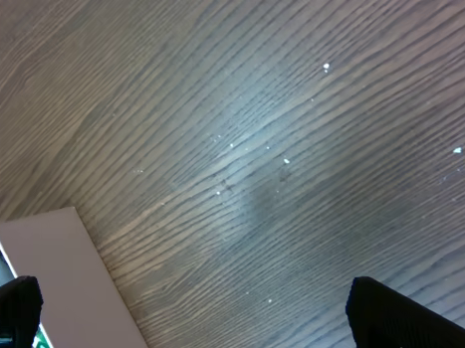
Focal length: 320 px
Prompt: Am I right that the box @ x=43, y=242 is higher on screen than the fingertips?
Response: yes

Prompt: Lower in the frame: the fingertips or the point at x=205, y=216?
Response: the fingertips

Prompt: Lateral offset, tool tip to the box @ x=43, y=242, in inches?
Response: 5.3 left

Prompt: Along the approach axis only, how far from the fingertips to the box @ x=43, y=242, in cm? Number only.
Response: 17.1

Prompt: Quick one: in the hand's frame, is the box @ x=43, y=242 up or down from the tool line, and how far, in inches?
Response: 4.1 down

